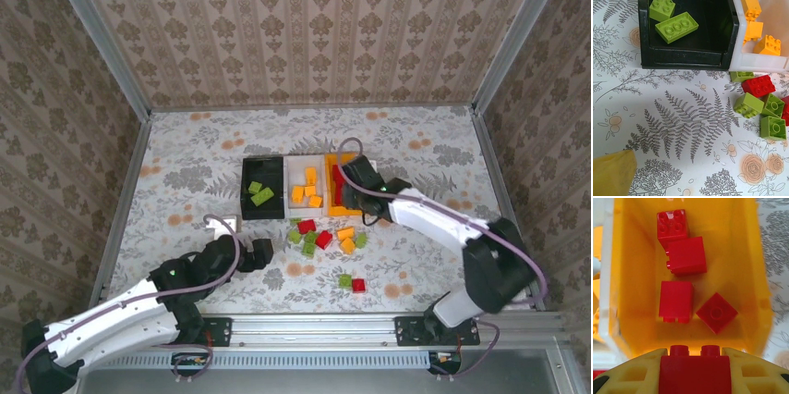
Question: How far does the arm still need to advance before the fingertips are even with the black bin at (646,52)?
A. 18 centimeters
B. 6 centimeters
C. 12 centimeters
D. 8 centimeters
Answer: C

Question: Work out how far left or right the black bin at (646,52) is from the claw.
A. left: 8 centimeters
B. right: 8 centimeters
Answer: A

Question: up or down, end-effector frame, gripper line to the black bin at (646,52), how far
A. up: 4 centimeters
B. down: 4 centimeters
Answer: A

